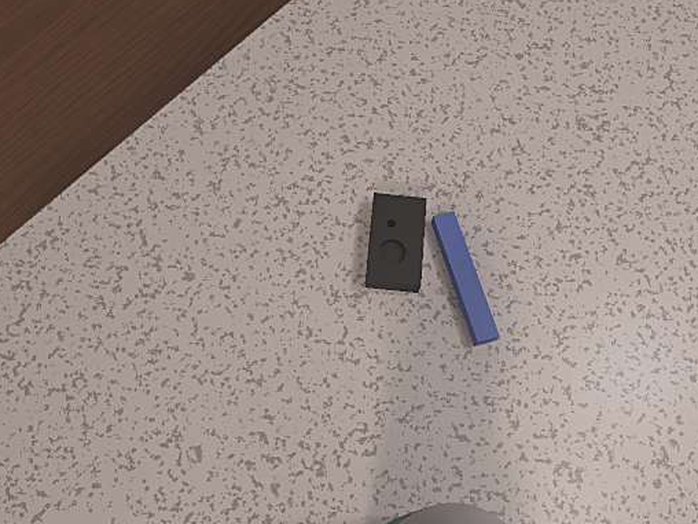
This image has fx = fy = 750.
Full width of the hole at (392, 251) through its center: 18 mm
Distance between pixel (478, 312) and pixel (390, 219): 87 mm
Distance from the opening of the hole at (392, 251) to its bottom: 5 mm
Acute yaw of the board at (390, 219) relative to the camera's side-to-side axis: 84 degrees
